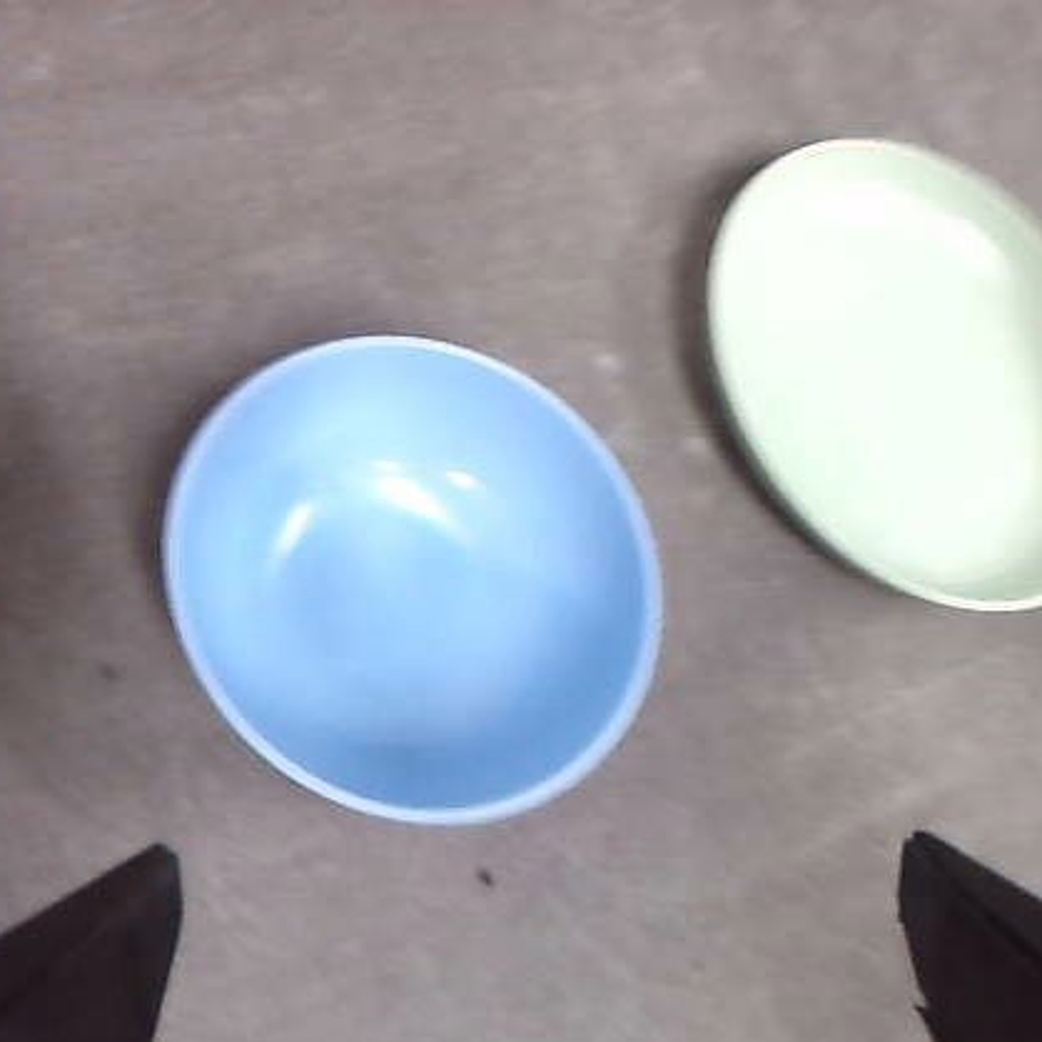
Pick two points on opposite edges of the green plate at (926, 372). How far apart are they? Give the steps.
Physical size: about 20.0 cm
Opposite edges: (801, 148), (1040, 606)
Apparent size = sqrt((1040 - 801)^2 + (606 - 148)^2) = 517 px
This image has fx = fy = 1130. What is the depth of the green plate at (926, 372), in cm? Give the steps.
Depth = focal length * physical size / apparent size = 1130 * 20.0 / 517 = 43.7 cm
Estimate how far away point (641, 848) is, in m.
0.365
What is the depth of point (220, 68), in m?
0.387
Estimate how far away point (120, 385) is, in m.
0.344
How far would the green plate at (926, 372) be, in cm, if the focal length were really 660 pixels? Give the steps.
Depth = focal length * physical size / apparent size = 660 * 20.0 / 517 = 25.5 cm
